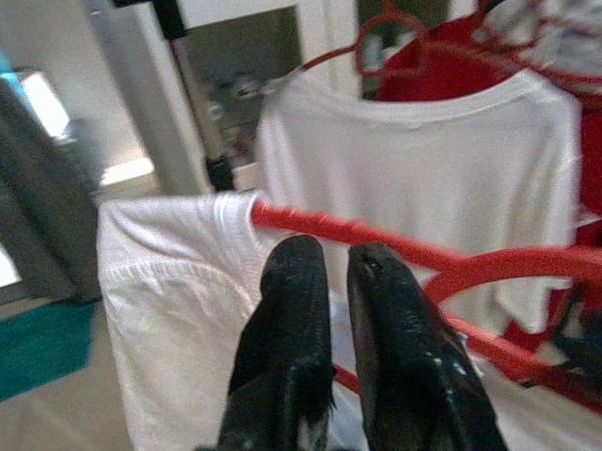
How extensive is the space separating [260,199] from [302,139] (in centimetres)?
28.4

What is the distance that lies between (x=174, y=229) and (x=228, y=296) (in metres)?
0.050

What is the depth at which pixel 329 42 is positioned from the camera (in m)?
0.824

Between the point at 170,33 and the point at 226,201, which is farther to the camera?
the point at 170,33

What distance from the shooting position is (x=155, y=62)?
0.731 meters

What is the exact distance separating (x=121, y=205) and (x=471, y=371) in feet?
0.727

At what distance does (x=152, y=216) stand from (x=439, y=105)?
0.291m

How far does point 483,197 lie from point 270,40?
2.012 ft

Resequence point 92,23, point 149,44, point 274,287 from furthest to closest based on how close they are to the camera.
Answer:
point 92,23
point 149,44
point 274,287

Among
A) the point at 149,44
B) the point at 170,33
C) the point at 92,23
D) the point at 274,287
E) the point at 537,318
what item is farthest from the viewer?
the point at 92,23

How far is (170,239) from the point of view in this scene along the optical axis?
0.227m

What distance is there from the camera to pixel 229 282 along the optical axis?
21.9cm

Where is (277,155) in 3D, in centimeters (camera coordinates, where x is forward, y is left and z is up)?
(51.9, 3.8, 9.4)

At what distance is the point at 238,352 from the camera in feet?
0.219

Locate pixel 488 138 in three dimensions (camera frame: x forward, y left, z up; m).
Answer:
(0.377, -0.183, 0.086)

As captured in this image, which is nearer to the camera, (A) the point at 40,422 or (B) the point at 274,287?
(B) the point at 274,287

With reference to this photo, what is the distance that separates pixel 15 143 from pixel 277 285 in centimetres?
110.7

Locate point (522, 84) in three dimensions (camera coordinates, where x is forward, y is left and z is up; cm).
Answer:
(33.6, -19.4, 12.5)

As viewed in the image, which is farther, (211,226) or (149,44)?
(149,44)

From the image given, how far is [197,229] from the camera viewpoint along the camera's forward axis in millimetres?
218

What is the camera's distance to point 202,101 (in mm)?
365

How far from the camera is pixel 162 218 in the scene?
225 mm

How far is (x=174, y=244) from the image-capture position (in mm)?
227
